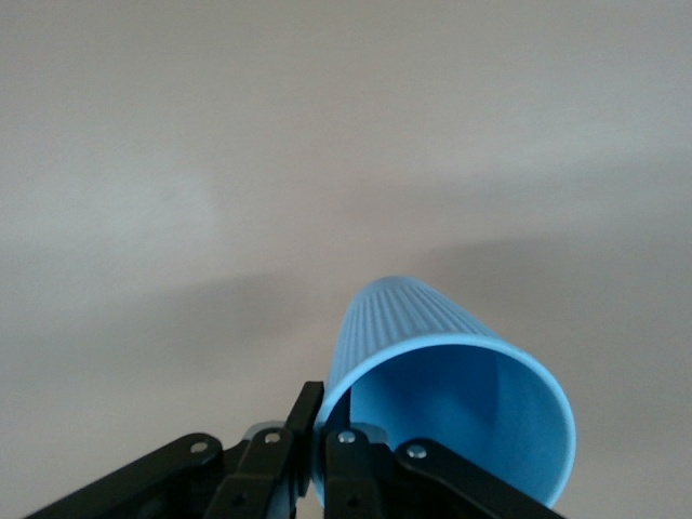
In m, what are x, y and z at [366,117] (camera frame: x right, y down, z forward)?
(0.014, -0.128, 0.366)

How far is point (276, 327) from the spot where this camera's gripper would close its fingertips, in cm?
23.2

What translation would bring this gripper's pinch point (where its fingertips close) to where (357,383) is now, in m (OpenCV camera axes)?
(0.015, 0.004, 0.067)

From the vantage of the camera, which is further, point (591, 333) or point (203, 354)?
point (591, 333)

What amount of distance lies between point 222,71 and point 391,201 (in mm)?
182

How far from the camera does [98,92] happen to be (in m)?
0.347

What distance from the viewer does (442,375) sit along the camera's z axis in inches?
8.94

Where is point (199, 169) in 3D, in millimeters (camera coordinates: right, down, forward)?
(-130, -82, 362)

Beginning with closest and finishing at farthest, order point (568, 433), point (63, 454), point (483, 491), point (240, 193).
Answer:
point (483, 491)
point (568, 433)
point (240, 193)
point (63, 454)

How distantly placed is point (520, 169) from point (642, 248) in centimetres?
14.8

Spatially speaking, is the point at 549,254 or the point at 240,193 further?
the point at 549,254

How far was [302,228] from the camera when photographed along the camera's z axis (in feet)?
1.236

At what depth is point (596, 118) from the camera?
0.380 meters

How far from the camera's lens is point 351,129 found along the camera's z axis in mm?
366

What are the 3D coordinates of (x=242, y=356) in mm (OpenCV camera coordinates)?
(-100, 86, 391)

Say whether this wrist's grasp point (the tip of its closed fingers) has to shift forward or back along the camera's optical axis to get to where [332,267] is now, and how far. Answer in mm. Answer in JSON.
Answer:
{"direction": "forward", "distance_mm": 220}

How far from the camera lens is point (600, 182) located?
15.35 inches

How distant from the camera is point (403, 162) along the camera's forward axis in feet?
1.228

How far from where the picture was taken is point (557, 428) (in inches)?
5.47

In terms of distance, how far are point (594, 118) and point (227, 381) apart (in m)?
0.417

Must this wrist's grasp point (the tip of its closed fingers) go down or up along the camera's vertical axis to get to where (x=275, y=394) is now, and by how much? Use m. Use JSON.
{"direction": "down", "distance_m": 0.062}

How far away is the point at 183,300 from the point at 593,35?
0.436 m

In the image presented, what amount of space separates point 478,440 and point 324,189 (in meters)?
0.252

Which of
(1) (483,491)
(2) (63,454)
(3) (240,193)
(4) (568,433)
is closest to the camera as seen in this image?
(1) (483,491)

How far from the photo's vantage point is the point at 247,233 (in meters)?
0.374

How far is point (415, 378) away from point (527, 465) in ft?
0.301

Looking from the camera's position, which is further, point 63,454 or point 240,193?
point 63,454
